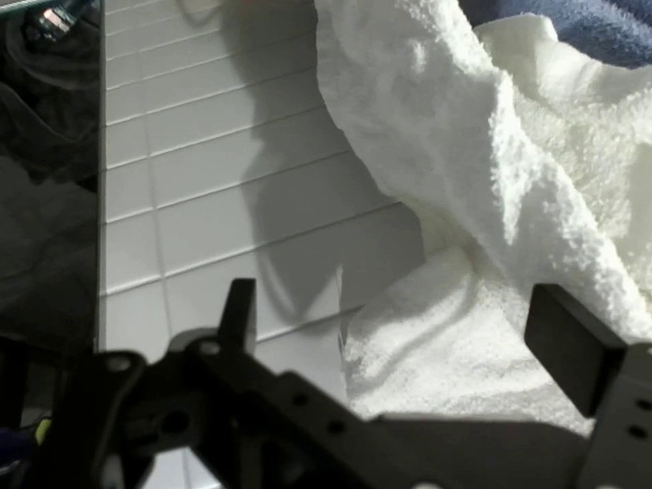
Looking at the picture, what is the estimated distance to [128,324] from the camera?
0.962 feet

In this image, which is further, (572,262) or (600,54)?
(600,54)

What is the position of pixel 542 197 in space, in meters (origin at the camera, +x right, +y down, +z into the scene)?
(0.068, -0.015, 0.160)

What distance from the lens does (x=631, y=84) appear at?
17.5 cm

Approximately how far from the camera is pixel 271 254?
1.042 ft

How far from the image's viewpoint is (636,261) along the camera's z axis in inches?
6.81

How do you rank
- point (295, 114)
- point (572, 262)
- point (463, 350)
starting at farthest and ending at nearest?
point (295, 114)
point (463, 350)
point (572, 262)

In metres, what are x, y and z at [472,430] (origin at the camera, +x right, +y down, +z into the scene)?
(0.027, 0.034, 0.093)

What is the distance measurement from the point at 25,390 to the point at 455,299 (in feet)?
5.871

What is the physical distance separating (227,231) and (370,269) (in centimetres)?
10.2

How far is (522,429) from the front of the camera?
94 millimetres

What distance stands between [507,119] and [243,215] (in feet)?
0.697

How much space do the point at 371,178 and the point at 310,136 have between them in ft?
0.232

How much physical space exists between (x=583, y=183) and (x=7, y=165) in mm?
1368

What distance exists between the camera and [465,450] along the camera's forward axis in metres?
0.087

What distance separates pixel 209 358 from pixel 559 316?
3.89 inches

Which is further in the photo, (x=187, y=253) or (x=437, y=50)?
(x=187, y=253)

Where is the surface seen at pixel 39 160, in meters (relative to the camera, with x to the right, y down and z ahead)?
(-0.635, -0.186, 1.072)

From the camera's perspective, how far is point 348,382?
0.817 feet

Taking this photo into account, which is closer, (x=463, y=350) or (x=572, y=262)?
(x=572, y=262)

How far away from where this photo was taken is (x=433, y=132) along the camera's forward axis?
0.203 meters

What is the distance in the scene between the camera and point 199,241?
0.332 metres

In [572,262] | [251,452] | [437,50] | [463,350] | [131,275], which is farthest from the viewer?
[131,275]
